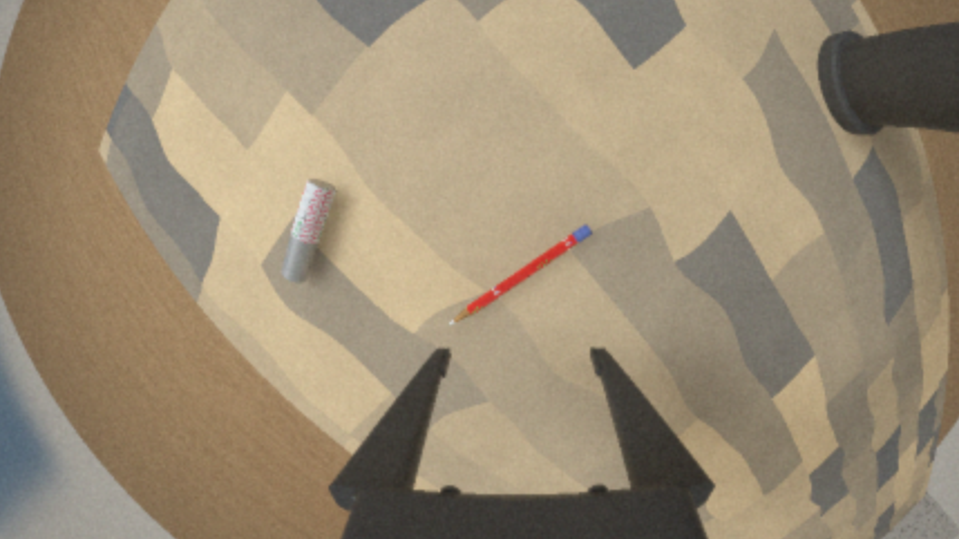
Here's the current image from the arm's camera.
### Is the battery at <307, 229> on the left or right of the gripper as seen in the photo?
left

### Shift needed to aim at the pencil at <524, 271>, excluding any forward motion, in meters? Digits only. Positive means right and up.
0.003, 0.006

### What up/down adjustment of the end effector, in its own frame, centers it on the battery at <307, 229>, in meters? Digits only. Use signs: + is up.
0.039

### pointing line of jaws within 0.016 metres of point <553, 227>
no

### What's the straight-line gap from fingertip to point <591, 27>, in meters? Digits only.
0.200

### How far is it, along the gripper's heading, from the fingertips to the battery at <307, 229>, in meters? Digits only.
0.072

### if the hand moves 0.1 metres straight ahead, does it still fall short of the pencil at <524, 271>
no

